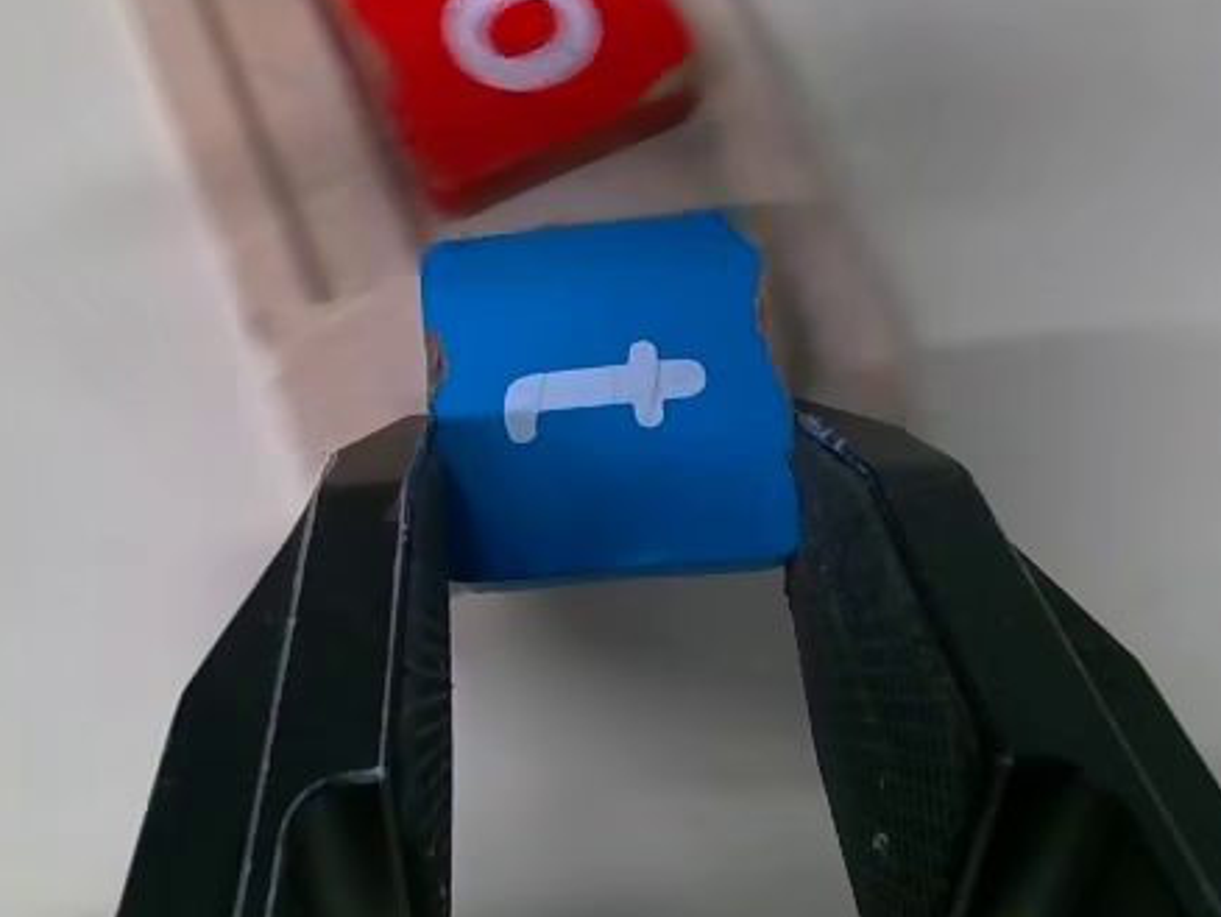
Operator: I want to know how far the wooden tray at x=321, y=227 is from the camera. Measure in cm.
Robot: Approximately 13.0 centimetres.
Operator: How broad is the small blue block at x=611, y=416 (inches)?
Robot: The small blue block at x=611, y=416: about 1.2 inches.
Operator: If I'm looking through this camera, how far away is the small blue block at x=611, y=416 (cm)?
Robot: That's 9.2 centimetres.
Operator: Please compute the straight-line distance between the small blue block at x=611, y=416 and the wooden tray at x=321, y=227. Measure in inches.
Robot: About 2.1 inches apart.
